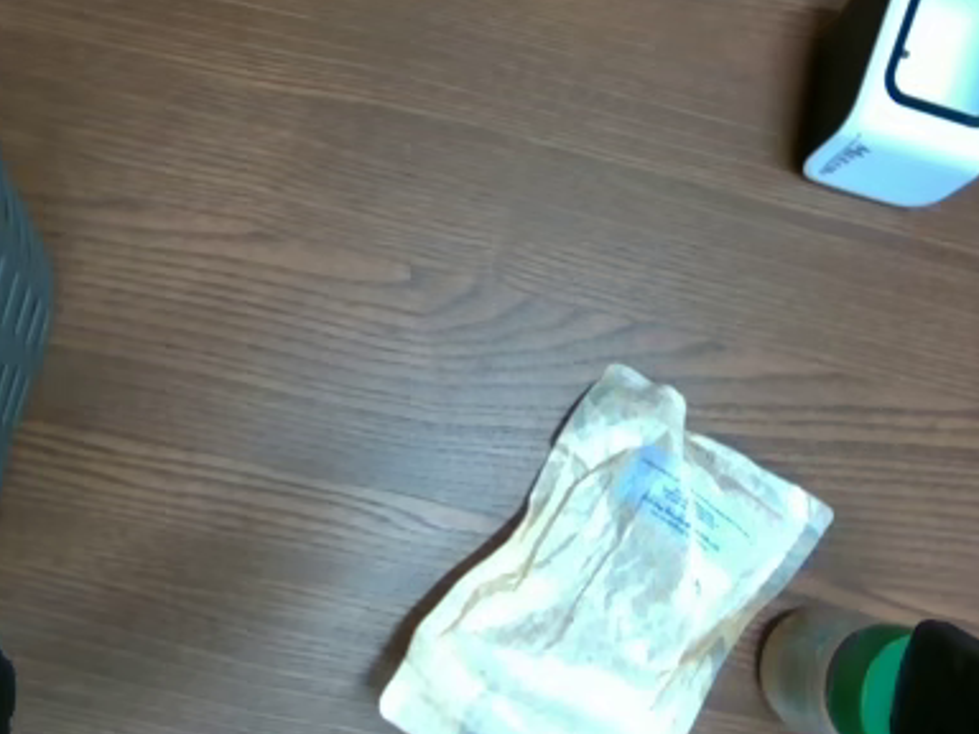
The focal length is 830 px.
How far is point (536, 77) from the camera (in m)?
0.483
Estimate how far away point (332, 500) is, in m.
0.433
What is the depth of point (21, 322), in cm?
35.4
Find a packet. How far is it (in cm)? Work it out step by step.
Location: (549, 684)
Edge pixels: (508, 540), (709, 684)
Apparent size = sqrt((709 - 508)^2 + (684 - 540)^2) = 247 px
True size: about 12.3 cm
Distance from the camera = focal length * true size / apparent size = 830 * 12.3 / 247 = 41.3 cm
